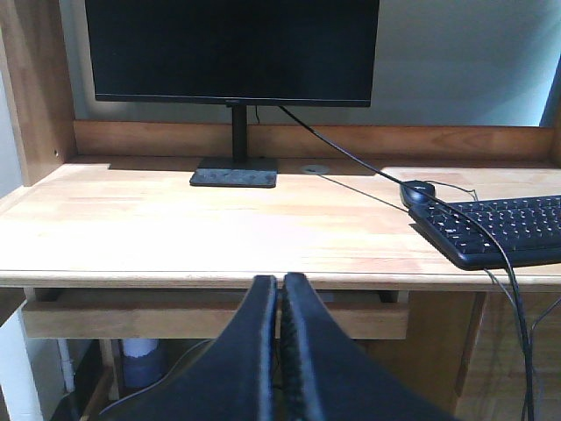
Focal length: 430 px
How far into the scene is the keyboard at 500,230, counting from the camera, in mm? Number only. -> 629
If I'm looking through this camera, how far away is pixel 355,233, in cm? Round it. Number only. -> 67
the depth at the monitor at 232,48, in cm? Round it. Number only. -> 82
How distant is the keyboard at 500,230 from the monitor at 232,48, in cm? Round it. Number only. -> 55
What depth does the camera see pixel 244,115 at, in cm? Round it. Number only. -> 94
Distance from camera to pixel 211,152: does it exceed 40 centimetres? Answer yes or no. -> yes
